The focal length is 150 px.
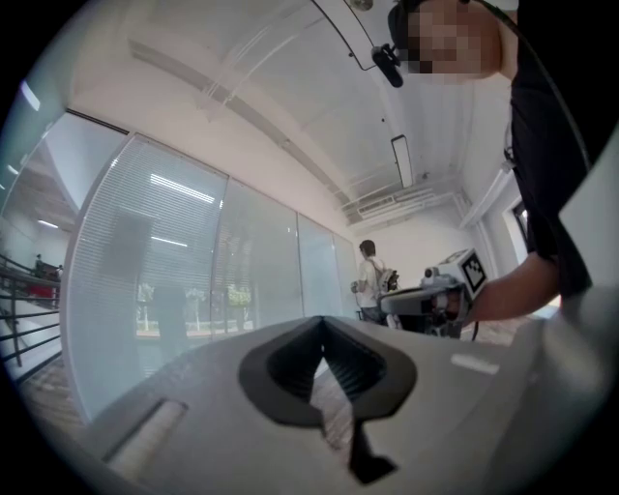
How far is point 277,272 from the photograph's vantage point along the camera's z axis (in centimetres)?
147.6

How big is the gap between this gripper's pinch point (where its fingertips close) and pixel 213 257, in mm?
1196

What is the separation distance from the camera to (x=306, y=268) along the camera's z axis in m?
1.856

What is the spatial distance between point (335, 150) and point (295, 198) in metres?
1.070

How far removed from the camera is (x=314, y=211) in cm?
241.3

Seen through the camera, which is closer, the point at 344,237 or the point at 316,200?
the point at 316,200

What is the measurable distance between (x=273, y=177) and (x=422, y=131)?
2.371 meters

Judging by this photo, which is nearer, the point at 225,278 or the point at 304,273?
the point at 225,278

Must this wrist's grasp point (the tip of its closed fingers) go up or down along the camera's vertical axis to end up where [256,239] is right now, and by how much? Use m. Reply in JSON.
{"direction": "up", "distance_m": 0.106}

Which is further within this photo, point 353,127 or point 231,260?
point 353,127

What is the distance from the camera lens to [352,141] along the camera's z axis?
1972 mm

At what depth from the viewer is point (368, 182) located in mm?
2824

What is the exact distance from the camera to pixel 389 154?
2.148 metres

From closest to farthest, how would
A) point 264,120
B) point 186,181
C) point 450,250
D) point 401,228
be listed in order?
point 186,181
point 264,120
point 450,250
point 401,228

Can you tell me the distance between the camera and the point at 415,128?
5.161 feet

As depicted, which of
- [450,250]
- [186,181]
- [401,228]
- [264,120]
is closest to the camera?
[186,181]

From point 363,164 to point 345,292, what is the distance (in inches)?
92.72

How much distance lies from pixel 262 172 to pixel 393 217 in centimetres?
267.0

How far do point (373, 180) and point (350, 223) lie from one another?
46.67 inches

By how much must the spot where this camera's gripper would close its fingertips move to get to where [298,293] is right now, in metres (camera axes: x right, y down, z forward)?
(-0.191, 0.509, 1.516)

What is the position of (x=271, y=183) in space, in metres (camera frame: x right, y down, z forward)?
(-0.547, -0.782, 1.737)

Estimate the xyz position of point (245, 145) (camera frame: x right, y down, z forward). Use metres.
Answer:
(-0.851, -1.223, 1.499)

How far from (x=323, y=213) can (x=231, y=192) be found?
1.690 m

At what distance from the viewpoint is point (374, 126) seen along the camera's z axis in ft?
5.558

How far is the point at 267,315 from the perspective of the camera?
123.8cm

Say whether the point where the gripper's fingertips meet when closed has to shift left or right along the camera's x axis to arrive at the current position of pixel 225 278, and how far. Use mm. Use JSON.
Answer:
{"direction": "left", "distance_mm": 710}

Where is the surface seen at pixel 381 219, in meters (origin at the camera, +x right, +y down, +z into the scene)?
(1.474, -0.543, 3.025)
